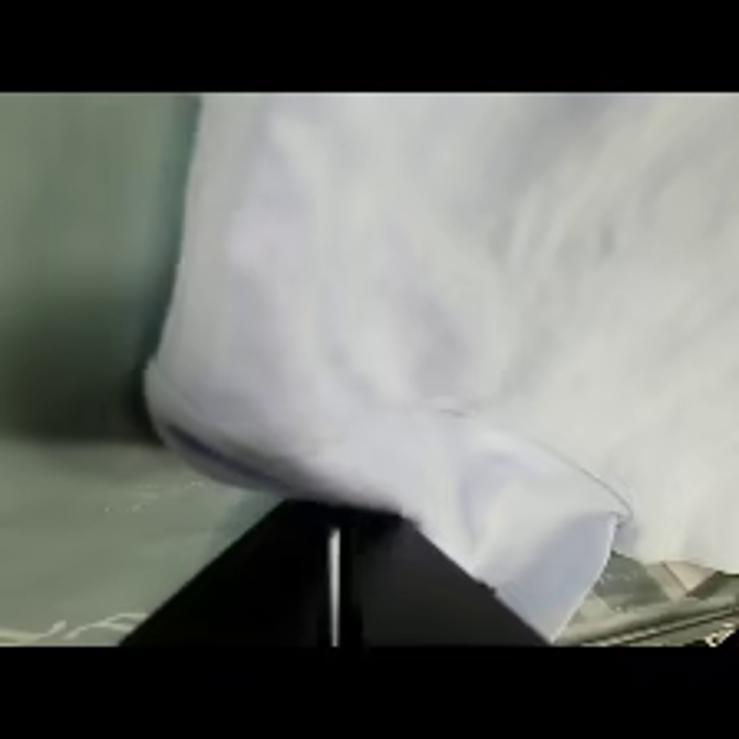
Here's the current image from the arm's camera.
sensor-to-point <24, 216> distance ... 99 mm
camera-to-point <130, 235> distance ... 108 mm
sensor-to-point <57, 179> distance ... 98 mm
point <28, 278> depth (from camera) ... 105 mm
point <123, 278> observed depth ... 112 mm
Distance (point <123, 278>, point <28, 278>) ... 13 mm
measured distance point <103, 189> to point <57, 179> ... 6 mm
